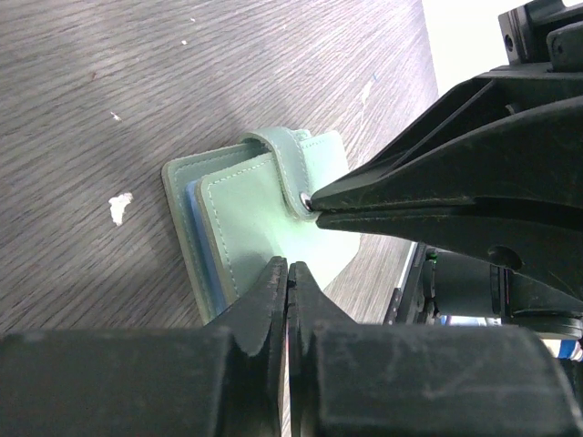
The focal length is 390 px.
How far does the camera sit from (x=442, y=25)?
0.515 meters

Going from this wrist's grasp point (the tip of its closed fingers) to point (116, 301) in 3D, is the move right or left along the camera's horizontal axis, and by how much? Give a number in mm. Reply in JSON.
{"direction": "left", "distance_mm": 49}

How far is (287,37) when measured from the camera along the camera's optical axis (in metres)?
0.207

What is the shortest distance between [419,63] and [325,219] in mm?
377

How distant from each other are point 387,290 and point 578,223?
23.8 cm

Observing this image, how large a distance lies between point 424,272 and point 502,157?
0.295 m

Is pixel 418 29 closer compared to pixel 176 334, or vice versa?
pixel 176 334

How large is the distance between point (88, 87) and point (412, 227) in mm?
106

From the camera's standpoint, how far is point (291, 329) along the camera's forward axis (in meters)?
0.082

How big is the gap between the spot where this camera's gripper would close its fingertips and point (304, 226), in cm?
2.4

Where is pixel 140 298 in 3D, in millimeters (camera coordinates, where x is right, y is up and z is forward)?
(-47, -25, 121)

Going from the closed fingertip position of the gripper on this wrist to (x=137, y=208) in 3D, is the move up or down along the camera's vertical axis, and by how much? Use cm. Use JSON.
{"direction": "up", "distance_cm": 2.2}

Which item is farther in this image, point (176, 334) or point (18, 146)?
point (18, 146)

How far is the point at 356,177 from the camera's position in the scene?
15.5 centimetres

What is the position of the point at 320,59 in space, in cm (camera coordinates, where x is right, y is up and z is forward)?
(1.7, 9.6, 23.9)

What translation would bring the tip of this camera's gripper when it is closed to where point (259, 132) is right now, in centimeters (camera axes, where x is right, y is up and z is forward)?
(-1.1, 5.3, 0.7)

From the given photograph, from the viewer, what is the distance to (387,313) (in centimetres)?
30.9

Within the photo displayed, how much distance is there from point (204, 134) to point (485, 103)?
0.100m

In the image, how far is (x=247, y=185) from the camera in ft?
0.453

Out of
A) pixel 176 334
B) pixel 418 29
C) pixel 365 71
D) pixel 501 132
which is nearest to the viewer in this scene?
pixel 176 334

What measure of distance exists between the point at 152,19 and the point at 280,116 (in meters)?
0.078

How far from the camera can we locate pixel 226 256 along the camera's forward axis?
0.128 meters

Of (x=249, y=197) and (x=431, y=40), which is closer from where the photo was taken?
(x=249, y=197)

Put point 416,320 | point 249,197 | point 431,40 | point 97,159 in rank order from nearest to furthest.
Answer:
1. point 97,159
2. point 249,197
3. point 416,320
4. point 431,40

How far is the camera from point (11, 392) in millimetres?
31

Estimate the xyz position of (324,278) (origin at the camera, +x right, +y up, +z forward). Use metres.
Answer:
(0.015, -0.027, 0.179)

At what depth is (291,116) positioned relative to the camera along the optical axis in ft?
0.674
